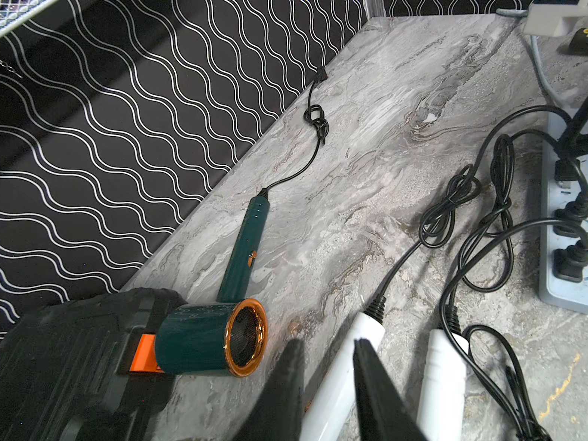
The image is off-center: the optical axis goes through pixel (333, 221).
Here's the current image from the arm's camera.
Input: Estimate the camera-relative 3D coordinates of the power strip. Units: millimetres. Axes: x forward, y right, z down.
Output: (214, 219, 68)
Input: Express the plug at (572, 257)'s location in a fingertip-centered frame whose axes match the camera (x forward, y right, z down). Units: millimetres.
Output: (118, 207, -13)
